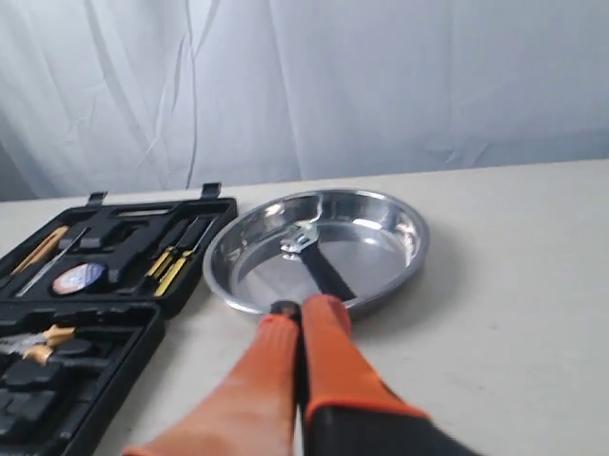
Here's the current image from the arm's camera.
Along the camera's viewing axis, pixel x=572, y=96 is 63.2 cm out.
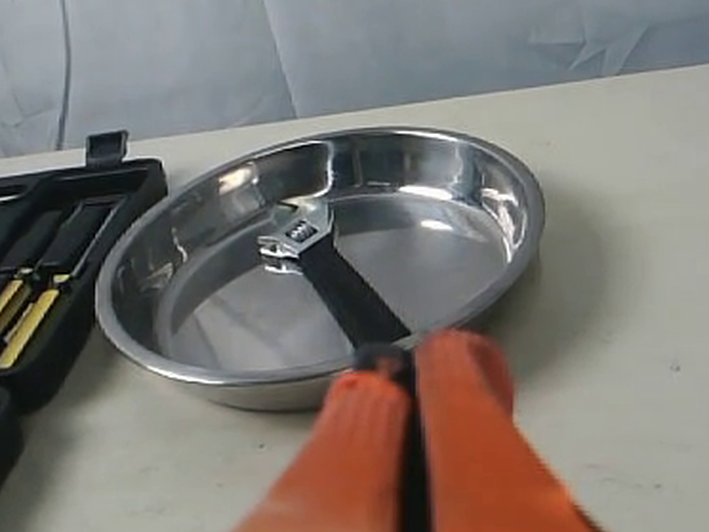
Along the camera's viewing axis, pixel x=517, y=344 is 43.8 cm out.
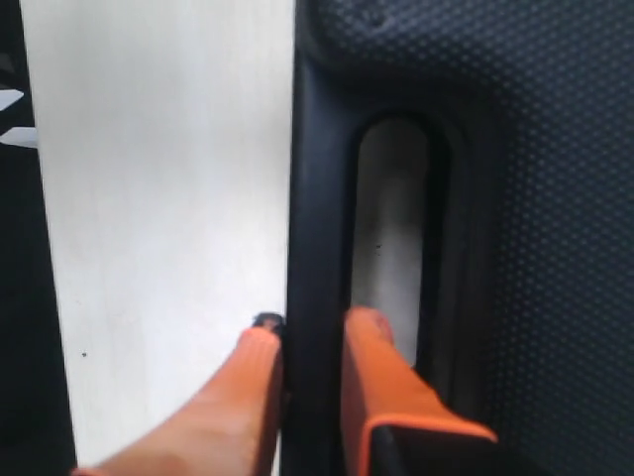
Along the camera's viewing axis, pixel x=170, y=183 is 20.8 cm out.
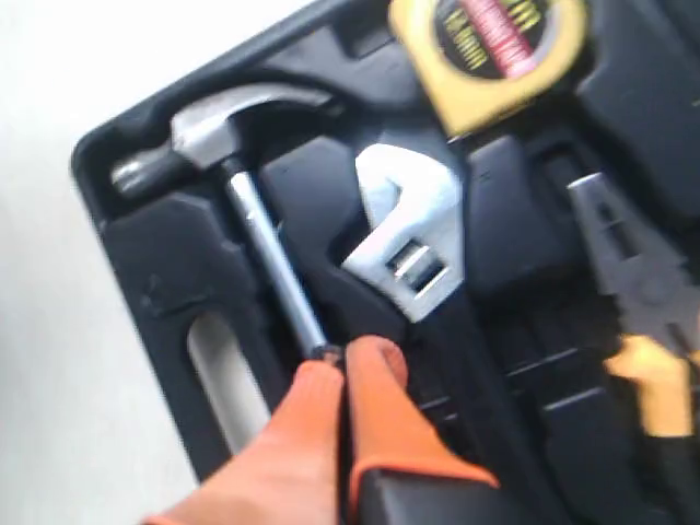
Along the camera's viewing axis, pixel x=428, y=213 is 18.7 cm out.
